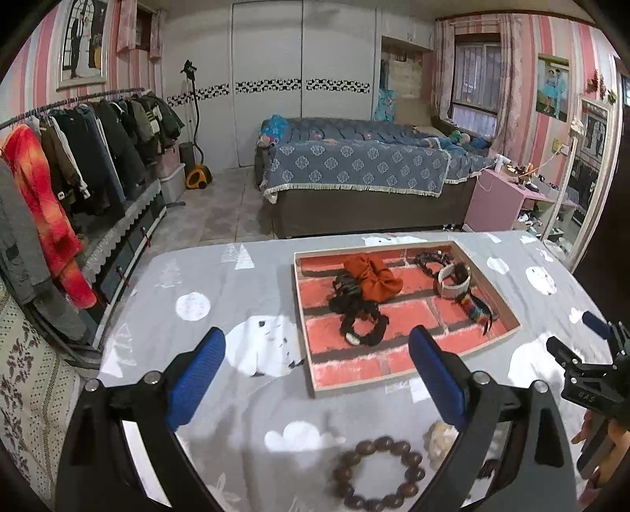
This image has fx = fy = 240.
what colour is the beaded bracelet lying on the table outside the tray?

the beaded bracelet is brown.

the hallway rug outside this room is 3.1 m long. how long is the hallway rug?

the hallway rug is 3.1 m long.

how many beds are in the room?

there is one bed.

Q: distance between the brick-patterned tray located at (367, 362) and pixel (480, 104)?

357.2 centimetres

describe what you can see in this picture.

a bedroom with pink striped walls, a bed, a rack of clothes and a grey patterned tabletop in front holding a tray of hair ties and bracelets, with gripper jaws at the bottom.

Depth-wise, which is further back, the brick-patterned tray located at (367, 362) or pixel (352, 117)?

pixel (352, 117)

What's the distance to pixel (417, 350) from the camera position?

9.8 centimetres

